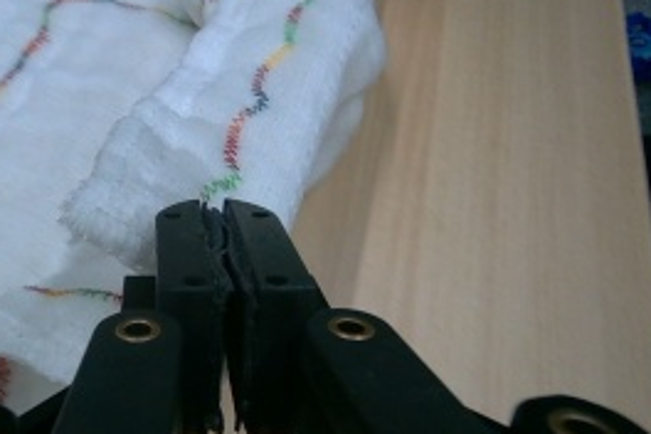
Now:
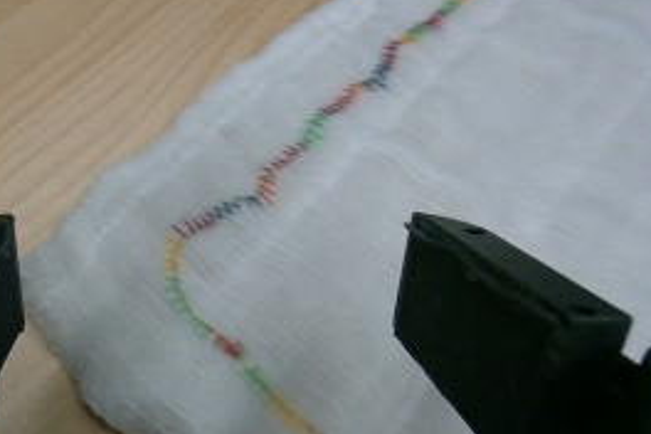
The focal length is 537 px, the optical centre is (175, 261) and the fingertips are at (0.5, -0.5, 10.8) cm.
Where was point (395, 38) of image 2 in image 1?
out of view
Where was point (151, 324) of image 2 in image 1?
out of view
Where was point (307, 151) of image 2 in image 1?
out of view
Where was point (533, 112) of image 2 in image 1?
[53, 168]
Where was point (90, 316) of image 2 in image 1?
out of view
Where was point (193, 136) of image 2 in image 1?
out of view
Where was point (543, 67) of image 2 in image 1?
[55, 131]
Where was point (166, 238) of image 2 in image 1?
out of view
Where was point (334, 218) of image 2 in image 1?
out of view
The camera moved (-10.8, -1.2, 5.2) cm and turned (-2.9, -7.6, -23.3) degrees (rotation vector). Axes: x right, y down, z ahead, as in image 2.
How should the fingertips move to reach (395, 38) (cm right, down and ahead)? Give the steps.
In image 1: out of view, so can't triangulate
Depth ≈ 17.0 cm
Right of the camera = (x - centre x) × depth / focal length = (395 - 175) × 17.0 / 537 = 7.0 cm
Down from the camera = (y - centre y) × depth / focal length = (38 - 261) × 17.0 / 537 = -7.1 cm
Offset = (right, down, depth) - fingertips = (7.0, -7.1, 17.0) - (0.5, -0.5, 10.8) = (6.5, -6.6, 6.2) cm
Between the fingers? no
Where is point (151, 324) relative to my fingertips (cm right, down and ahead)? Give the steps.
In image 1: out of view, so can't triangulate
Depth ≈ 12.5 cm
Right of the camera = (x - centre x) × depth / focal length = (151 - 175) × 12.5 / 537 = -0.6 cm
Down from the camera = (y - centre y) × depth / focal length = (324 - 261) × 12.5 / 537 = 1.5 cm
Offset = (right, down, depth) - fingertips = (-0.6, 1.5, 12.5) - (0.5, -0.5, 10.8) = (-1.1, 2.0, 1.7) cm
Between the fingers? no
